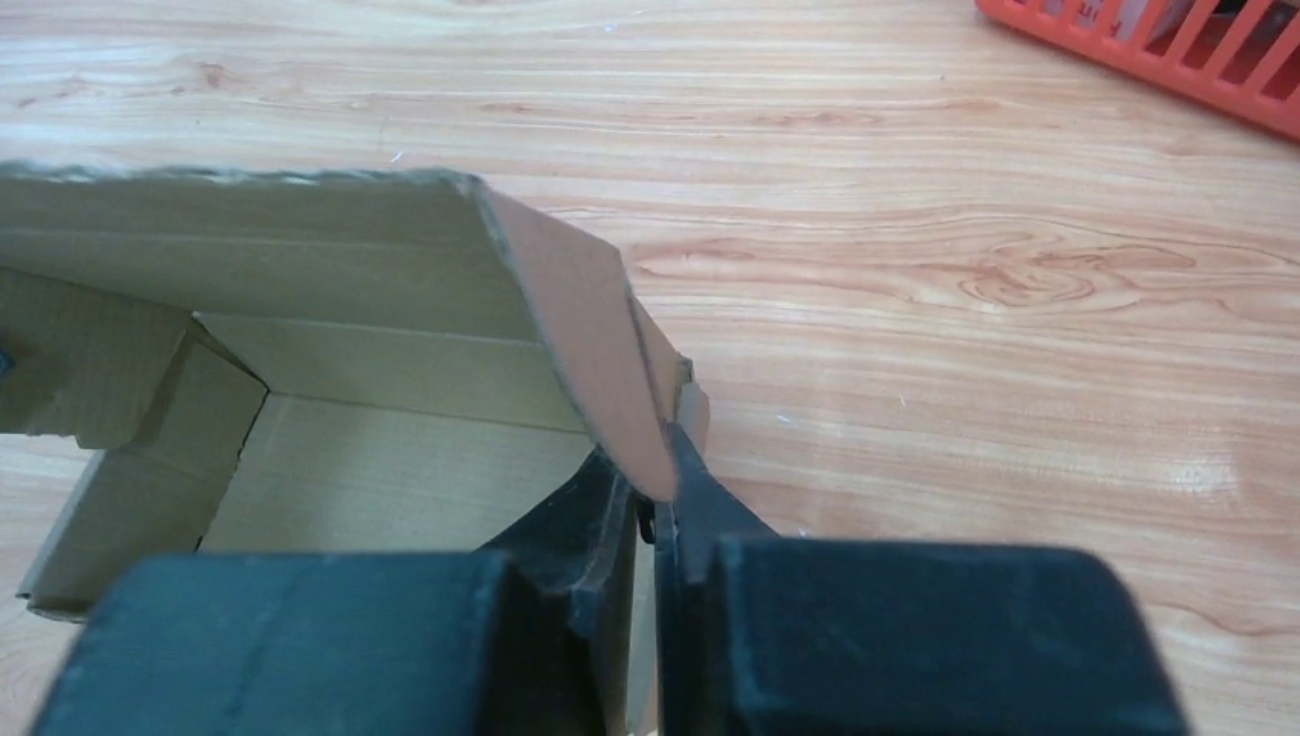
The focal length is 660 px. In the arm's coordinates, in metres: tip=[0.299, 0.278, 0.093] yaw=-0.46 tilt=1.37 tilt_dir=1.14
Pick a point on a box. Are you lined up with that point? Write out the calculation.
Box: at (341, 351)
Spot straight below the gripper: (664, 530)
Error right in the image ≈ -0.100 m
Error up in the image ≈ 0.050 m
Image right, in the arm's axes = (cos(yaw), sin(yaw)) = (cos(-0.46), sin(-0.46)) = (0.896, -0.444)
Image up, in the arm's axes = (-sin(yaw), cos(yaw)) = (0.444, 0.896)
Move = error right × image right + error up × image up = -0.100 × (0.896, -0.444) + 0.050 × (0.444, 0.896) = (-0.067, 0.089) m
New position = tip + move = (0.299, 0.278) + (-0.067, 0.089) = (0.232, 0.367) m
Length of the move = √((-0.067)² + 0.089²) = 0.111 m
Lined up (within 0.02 m)? 0.111 ≥ 0.02, so no
